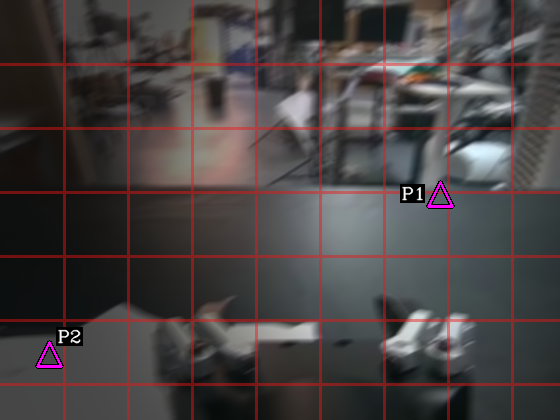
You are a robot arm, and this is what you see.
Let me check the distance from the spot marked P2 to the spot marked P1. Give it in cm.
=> around 50.4 centimetres
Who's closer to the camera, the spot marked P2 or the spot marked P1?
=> the spot marked P2
